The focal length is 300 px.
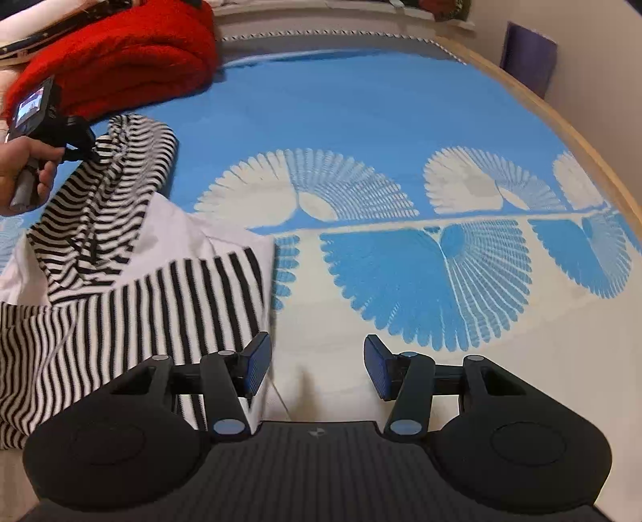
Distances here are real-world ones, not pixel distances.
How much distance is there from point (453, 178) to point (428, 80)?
0.419 m

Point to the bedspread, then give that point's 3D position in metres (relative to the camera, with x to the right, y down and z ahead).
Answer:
(401, 120), at (0.149, -0.273, 0.486)

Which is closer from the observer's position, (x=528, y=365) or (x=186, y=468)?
(x=186, y=468)

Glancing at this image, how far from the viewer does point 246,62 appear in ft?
2.160

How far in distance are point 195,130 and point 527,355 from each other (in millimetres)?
596

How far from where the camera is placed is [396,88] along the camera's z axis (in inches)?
22.54

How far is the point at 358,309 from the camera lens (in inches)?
11.10

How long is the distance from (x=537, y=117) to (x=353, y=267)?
27.91 inches

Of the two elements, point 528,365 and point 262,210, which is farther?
point 262,210

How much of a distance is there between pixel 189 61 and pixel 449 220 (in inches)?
23.98

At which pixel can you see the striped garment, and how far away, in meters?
[133,304], 0.261 meters

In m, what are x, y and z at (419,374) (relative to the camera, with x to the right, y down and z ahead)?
(0.030, 0.031, 0.083)

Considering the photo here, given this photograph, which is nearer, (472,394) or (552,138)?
(472,394)

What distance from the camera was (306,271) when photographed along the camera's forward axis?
305 mm

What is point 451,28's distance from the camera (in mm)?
853

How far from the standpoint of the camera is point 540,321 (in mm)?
273

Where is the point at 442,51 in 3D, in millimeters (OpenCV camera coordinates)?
(455, -808, 826)

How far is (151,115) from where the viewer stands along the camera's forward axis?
0.517 m

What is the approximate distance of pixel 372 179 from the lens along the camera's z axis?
0.387 meters
